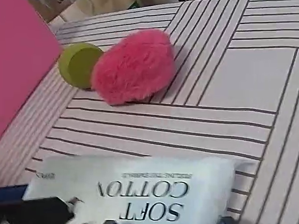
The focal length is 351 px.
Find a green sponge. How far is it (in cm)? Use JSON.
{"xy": [77, 64], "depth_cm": 27.1}
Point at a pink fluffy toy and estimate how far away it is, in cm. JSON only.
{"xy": [134, 69], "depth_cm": 22.8}
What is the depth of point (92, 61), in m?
0.273
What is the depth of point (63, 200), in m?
0.188
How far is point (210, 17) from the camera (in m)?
0.283
